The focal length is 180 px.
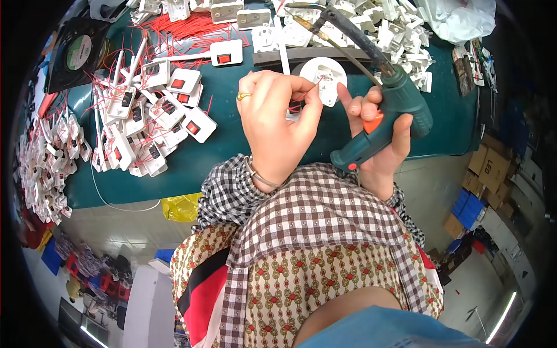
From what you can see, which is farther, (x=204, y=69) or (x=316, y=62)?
(x=204, y=69)

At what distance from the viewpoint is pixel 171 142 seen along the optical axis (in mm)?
222

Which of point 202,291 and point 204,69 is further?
point 204,69

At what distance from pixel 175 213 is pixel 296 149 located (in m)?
0.961

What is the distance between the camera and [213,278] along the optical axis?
178 mm

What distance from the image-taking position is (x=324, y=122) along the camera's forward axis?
301 mm

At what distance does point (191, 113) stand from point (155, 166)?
10.5cm

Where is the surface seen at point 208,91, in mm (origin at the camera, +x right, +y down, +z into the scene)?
(-118, -133, 237)

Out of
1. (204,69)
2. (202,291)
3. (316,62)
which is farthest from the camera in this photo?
(204,69)

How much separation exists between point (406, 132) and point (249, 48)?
0.241 meters

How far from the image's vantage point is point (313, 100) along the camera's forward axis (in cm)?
17.9

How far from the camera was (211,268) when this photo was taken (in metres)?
0.190

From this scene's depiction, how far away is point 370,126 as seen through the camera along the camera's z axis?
0.572ft

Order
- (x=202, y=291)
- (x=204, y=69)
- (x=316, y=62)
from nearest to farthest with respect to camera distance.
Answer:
(x=202, y=291), (x=316, y=62), (x=204, y=69)

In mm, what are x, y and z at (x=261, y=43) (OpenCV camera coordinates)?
(-34, -196, 207)

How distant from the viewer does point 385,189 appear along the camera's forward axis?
0.817ft

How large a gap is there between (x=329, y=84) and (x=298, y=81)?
2.44 inches

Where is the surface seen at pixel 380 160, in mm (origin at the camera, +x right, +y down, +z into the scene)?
(123, -21, 203)

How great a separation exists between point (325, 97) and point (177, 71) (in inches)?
8.55

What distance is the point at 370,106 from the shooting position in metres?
0.159

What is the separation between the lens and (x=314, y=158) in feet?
1.062

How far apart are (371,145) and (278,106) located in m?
0.119
